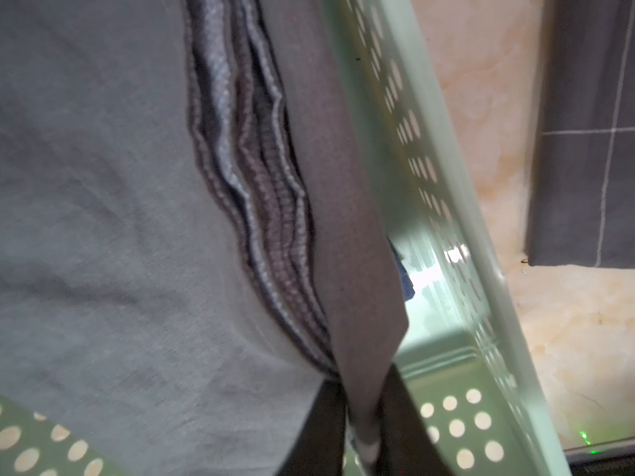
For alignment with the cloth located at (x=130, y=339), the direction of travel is left.
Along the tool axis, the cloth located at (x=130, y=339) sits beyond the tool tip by 3.4 cm.
